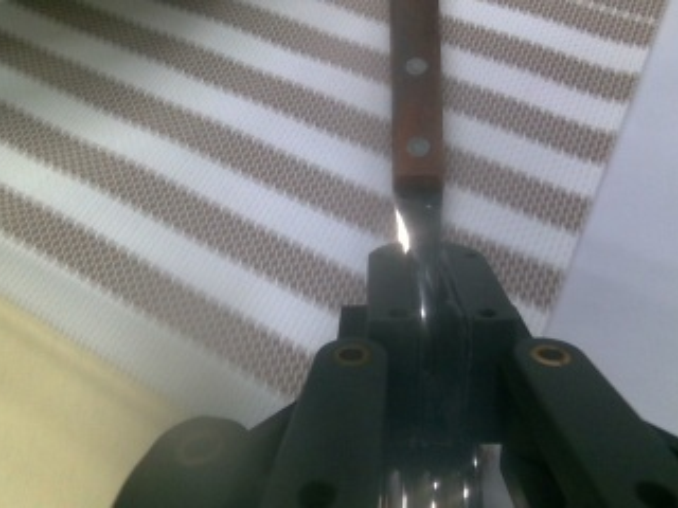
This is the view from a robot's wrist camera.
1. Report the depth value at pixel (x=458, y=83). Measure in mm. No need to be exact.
131
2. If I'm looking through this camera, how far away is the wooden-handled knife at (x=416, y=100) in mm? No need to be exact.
103
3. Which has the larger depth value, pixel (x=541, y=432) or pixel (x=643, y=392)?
pixel (x=643, y=392)
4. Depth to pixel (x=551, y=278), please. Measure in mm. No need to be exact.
107
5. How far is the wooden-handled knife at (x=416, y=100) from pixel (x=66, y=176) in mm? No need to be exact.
101
